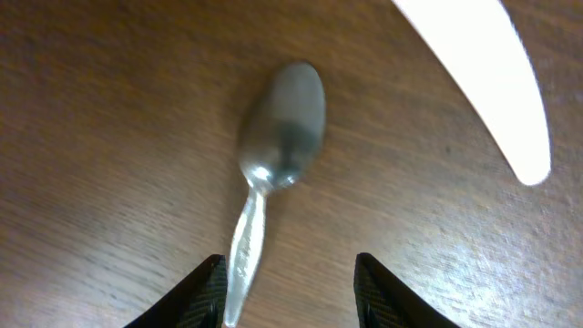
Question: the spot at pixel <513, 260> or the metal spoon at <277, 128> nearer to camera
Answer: the metal spoon at <277, 128>

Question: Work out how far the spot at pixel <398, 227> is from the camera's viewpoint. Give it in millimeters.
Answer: about 124 mm

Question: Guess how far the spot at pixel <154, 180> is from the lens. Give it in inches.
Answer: about 4.9 in

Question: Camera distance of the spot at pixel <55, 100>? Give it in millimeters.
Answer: about 116 mm

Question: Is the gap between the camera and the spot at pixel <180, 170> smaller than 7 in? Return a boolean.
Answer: true

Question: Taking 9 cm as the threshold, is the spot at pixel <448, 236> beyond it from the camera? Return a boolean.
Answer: true

